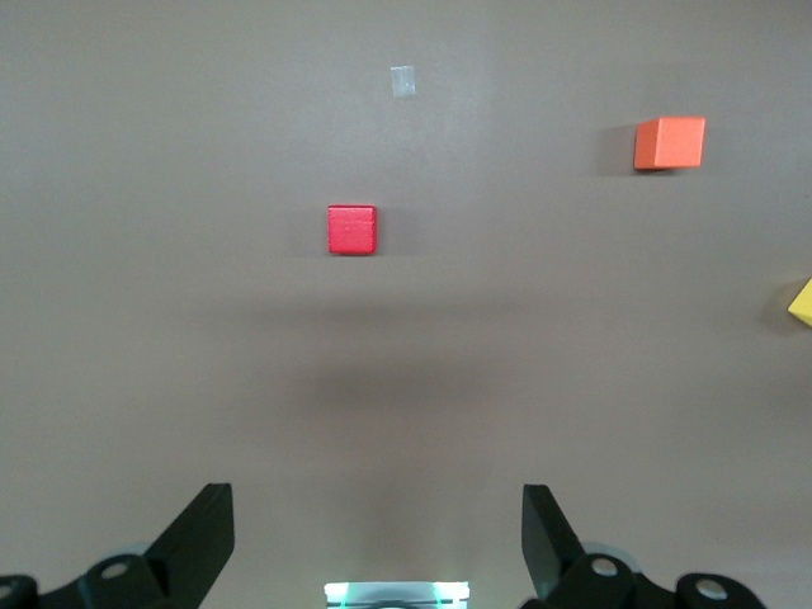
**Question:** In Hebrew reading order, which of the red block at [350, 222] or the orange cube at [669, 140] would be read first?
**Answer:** the orange cube

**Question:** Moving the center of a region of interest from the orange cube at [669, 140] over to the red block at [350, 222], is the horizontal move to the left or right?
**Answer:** left

